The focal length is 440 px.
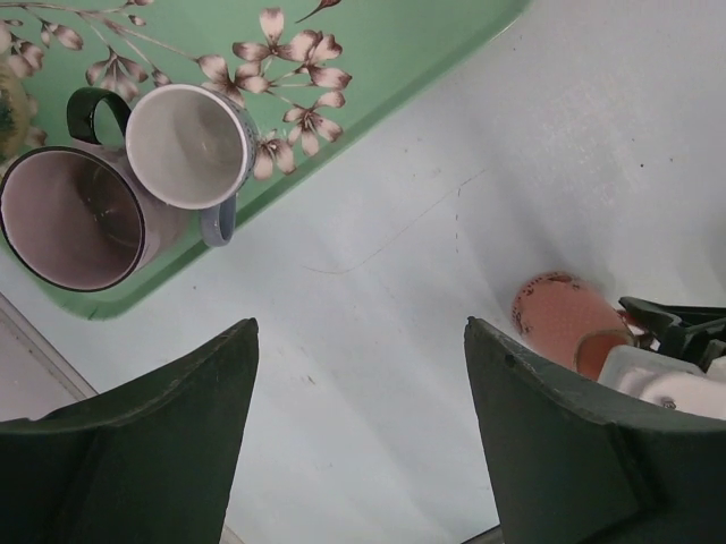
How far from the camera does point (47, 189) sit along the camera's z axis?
0.909 ft

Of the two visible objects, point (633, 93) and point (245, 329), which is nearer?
point (245, 329)

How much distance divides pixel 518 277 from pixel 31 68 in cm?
40.3

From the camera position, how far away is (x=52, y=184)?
0.912 feet

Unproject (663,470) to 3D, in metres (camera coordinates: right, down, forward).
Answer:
(0.035, 0.023, 0.052)

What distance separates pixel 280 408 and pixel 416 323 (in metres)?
0.149

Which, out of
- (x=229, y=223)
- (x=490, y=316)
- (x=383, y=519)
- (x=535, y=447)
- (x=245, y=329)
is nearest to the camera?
(x=535, y=447)

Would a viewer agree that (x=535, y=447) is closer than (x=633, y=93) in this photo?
Yes

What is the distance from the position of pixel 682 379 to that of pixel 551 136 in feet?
0.668

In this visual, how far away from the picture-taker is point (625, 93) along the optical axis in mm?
322

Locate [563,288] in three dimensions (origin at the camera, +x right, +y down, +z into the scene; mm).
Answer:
(154, 10, 346)

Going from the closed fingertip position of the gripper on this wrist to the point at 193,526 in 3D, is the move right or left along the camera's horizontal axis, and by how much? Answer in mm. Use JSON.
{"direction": "left", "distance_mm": 35}

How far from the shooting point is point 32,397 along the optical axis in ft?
1.355

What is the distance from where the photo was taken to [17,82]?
0.304 meters

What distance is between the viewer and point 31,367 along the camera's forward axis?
1.378ft

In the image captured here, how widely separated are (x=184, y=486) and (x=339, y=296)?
11.26 inches

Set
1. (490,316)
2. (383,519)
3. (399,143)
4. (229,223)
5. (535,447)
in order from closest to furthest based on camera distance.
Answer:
(535,447) < (229,223) < (399,143) < (490,316) < (383,519)

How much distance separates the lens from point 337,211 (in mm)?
352

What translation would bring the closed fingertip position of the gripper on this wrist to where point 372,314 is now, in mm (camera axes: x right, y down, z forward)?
(7, 16, 228)

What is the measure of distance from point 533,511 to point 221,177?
281mm

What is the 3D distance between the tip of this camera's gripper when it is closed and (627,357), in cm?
14.6

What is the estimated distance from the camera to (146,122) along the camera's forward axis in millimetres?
252

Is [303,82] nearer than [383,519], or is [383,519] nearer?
[303,82]

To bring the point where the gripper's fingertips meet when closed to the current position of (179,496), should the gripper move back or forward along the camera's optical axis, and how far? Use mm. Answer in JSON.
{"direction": "back", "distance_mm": 63}

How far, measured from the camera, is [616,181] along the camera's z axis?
34.1 cm

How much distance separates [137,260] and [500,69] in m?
0.281

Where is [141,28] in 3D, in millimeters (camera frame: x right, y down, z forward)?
(-160, -175, 311)
